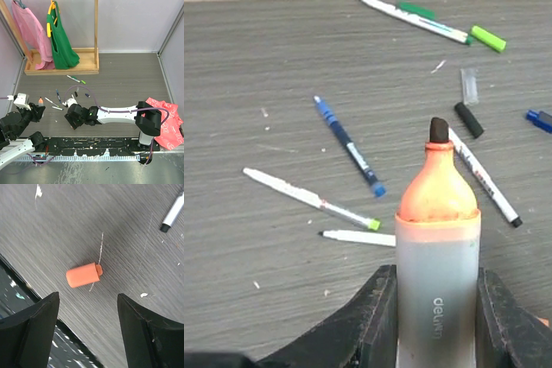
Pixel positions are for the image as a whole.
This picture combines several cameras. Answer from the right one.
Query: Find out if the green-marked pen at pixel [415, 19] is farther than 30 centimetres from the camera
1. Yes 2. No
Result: 1.
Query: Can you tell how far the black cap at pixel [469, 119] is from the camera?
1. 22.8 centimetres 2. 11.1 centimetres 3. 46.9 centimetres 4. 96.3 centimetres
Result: 3.
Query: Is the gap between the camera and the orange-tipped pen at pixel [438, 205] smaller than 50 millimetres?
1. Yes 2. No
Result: 2.
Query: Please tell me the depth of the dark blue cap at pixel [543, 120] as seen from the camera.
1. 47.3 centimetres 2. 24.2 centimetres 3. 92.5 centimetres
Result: 1.
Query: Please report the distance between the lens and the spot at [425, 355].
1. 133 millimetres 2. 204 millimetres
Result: 1.
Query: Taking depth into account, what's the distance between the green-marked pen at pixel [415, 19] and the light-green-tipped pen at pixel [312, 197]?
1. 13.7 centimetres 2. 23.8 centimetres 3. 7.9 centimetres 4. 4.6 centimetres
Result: 2.
